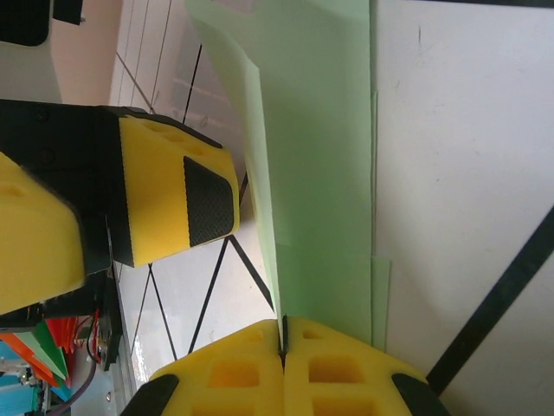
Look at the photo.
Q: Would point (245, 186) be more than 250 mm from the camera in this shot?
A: No
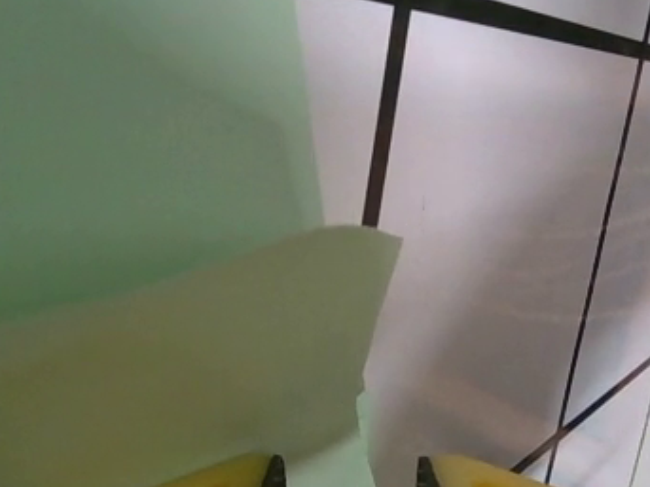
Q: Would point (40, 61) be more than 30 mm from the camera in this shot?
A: Yes
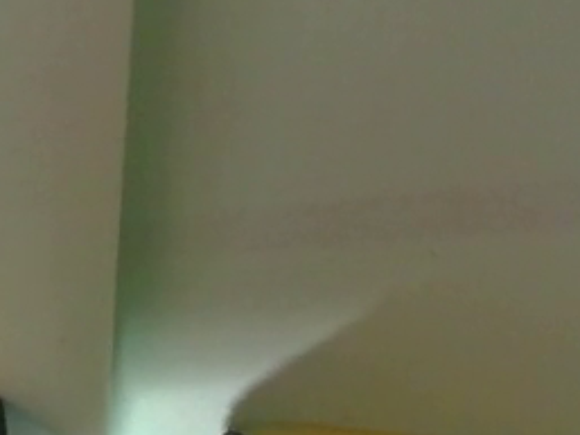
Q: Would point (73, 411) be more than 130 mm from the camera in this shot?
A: No
